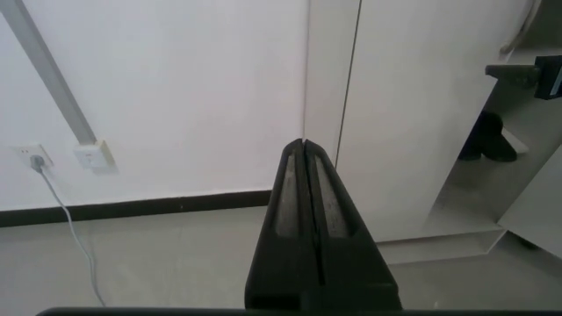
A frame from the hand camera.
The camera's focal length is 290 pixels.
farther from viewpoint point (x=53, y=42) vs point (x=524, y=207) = Point (x=524, y=207).
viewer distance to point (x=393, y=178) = 559 millimeters.
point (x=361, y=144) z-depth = 485 millimeters.
